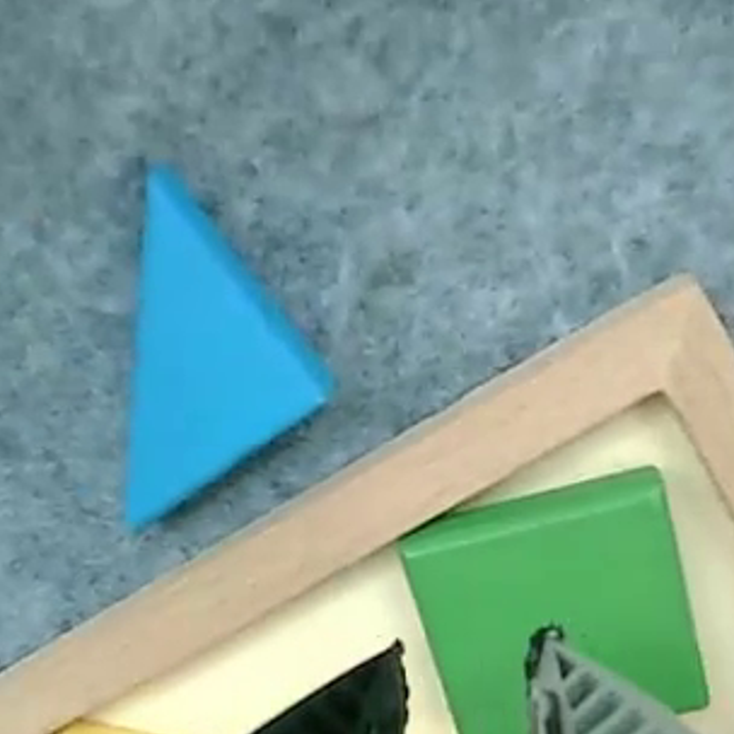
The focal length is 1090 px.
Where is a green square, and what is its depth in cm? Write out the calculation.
Location: (578, 558)
Edges: (431, 646), (684, 584)
Span in pixels = √((684 - 431)² + (646 - 584)²) = 260 px
True span ≈ 3.5 cm
Distance from the camera = focal length · true span / span in pixels = 1090 · 3.5 / 260 = 14.7 cm
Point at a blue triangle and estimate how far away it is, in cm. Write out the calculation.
Location: (225, 377)
Edges: (137, 347), (320, 357)
Span in pixels = √((320 - 137)² + (357 - 347)²) = 183 px
True span ≈ 2.2 cm
Distance from the camera = focal length · true span / span in pixels = 1090 · 2.2 / 183 = 13.1 cm
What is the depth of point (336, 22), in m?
0.127
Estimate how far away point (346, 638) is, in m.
0.157
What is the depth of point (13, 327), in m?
0.142
